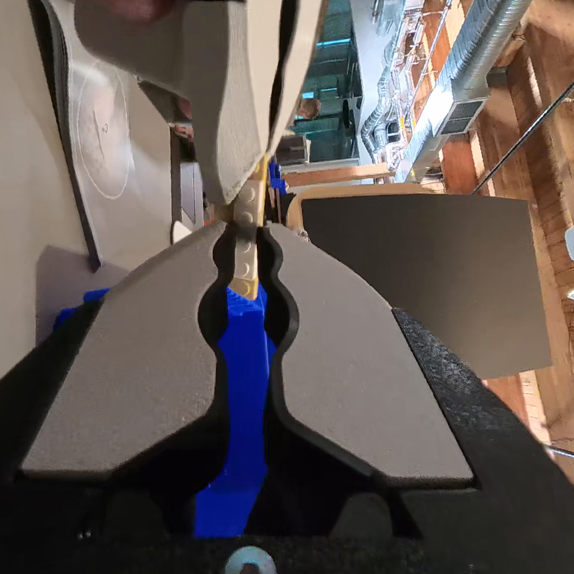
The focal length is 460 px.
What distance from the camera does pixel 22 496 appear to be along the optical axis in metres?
0.060

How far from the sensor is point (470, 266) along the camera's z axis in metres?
0.738

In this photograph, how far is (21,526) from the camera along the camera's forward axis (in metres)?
0.057

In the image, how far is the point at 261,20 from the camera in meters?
0.106

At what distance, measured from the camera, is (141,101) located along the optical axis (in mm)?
461

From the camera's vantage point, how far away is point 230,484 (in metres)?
0.508

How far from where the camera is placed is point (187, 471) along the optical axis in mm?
72

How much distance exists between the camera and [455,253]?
0.729 metres

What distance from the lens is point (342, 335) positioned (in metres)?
0.090
